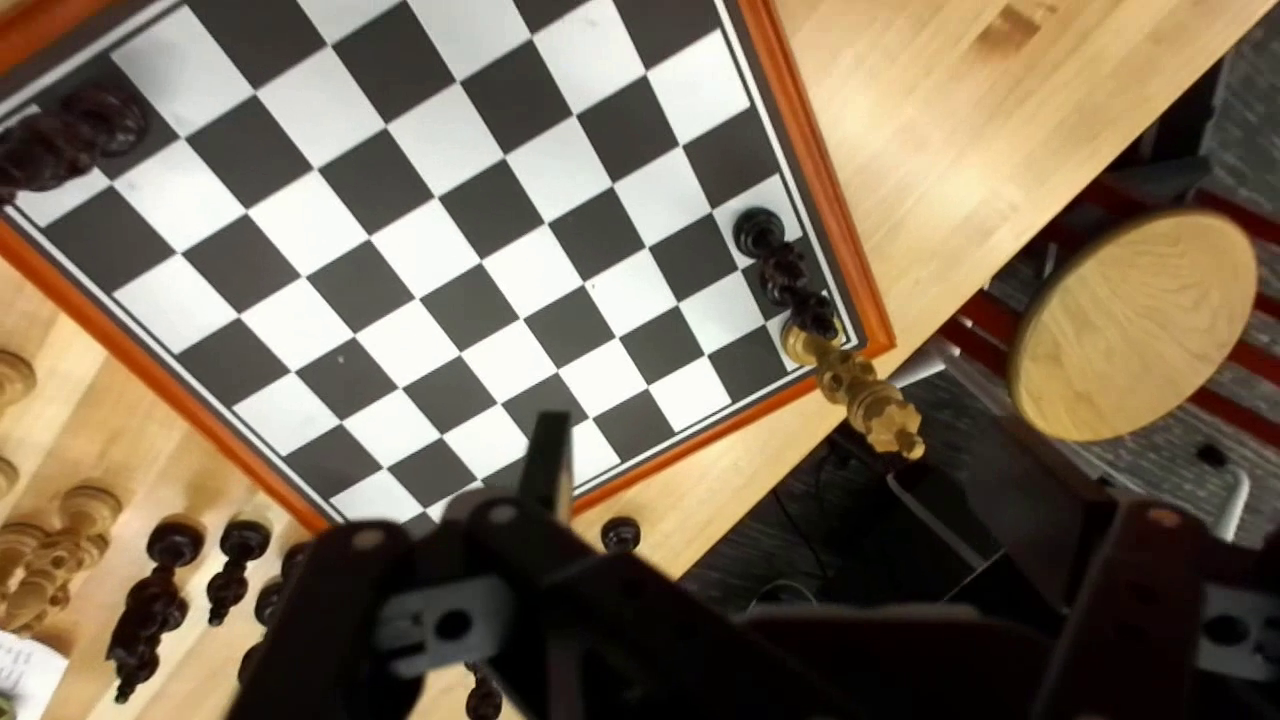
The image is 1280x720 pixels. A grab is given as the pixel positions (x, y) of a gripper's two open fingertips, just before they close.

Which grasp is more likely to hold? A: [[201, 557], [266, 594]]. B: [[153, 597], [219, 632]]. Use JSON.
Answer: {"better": "A", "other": "misses"}

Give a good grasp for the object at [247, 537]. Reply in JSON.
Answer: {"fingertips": [[204, 559], [261, 594]]}

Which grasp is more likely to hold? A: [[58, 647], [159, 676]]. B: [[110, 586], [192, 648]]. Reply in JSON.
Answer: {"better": "B", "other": "misses"}

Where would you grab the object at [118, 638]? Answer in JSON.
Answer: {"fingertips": [[92, 602], [192, 637]]}

